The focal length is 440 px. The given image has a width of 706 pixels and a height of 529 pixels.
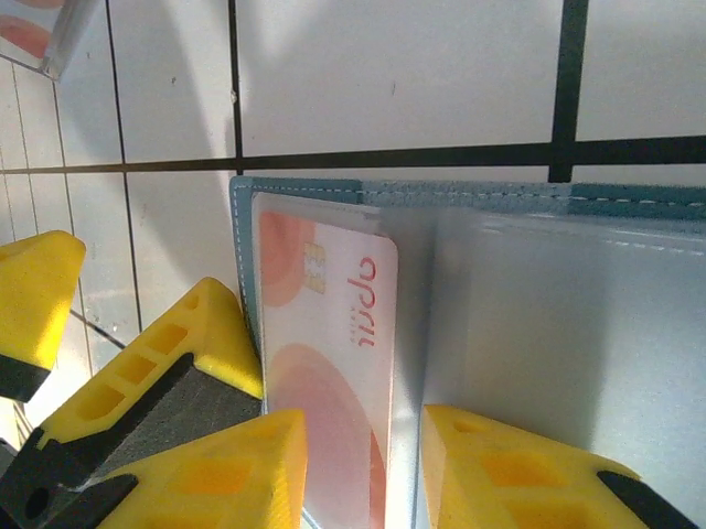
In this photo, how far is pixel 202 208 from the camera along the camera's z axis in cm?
16.2

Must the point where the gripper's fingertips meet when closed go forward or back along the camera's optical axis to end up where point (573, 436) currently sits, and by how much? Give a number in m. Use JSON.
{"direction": "back", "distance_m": 0.017}

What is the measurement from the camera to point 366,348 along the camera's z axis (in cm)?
9.3

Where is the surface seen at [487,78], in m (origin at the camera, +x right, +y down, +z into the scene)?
(0.025, -0.036, 0.082)

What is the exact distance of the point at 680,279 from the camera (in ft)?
0.20

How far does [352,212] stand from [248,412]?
0.257ft

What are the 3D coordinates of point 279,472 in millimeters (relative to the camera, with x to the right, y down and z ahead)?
(-11, 32, 68)

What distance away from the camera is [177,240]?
0.18 m

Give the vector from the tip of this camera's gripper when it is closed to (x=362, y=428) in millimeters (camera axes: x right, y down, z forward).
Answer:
(0, 1, 3)

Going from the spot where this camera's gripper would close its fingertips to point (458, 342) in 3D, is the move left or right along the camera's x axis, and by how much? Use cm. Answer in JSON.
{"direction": "right", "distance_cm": 1.9}

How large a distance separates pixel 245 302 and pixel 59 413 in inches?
2.33

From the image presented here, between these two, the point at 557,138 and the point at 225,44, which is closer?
the point at 557,138

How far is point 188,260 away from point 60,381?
0.30m

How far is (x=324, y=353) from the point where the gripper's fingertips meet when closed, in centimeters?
2.0

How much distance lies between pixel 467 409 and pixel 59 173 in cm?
30.5

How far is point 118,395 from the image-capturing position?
113 millimetres

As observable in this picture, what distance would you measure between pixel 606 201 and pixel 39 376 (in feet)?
0.76

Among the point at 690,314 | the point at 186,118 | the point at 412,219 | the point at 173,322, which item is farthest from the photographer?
the point at 186,118

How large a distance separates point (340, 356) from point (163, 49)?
140 millimetres

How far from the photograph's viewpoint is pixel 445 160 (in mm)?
90

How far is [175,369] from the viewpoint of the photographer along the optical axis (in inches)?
4.51

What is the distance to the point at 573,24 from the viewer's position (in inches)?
2.78

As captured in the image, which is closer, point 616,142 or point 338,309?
point 616,142

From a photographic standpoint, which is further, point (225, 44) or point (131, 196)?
point (131, 196)

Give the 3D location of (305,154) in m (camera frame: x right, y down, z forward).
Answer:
(-0.013, -0.031, 0.119)

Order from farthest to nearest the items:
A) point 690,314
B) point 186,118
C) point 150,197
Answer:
point 150,197
point 186,118
point 690,314

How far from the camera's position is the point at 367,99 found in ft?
0.33
